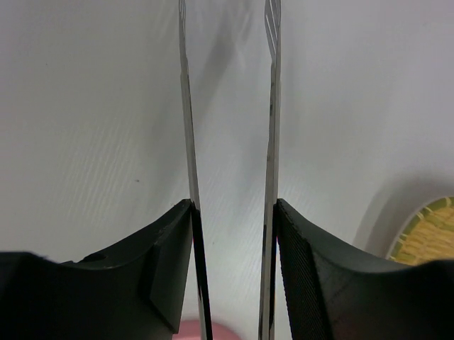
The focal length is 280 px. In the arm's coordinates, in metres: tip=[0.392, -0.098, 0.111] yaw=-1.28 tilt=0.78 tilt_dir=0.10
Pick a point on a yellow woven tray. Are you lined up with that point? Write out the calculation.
Yellow woven tray: pixel (426, 239)
Spot straight below the gripper: (213, 180)
Gap right in the image ≈ 0.207 m
Gap up in the image ≈ -0.063 m
Image right, in the arm's axes = (cos(yaw), sin(yaw)) = (cos(-1.28), sin(-1.28)) = (0.287, -0.958)
Image up, in the arm's axes = (-sin(yaw), cos(yaw)) = (0.958, 0.287)
Move = gap right · image right + gap up · image up = 0.207 · (0.287, -0.958) + (-0.063) · (0.958, 0.287) = (-0.001, -0.216) m
Target = tip + move = (0.392, -0.098) + (-0.001, -0.216) = (0.391, -0.314) m
Distance to move = √((-0.001)² + (-0.216)²) = 0.216 m
Lined up (within 0.02 m)? 0.216 ≥ 0.02, so no
